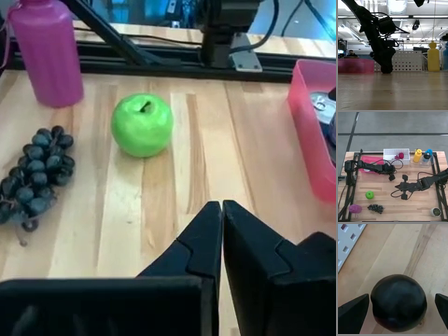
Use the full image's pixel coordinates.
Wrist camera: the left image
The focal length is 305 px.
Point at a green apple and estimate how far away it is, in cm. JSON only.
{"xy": [142, 123], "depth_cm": 36.9}
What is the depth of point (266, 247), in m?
0.07
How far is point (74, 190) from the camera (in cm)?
36.8
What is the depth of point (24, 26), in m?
0.36
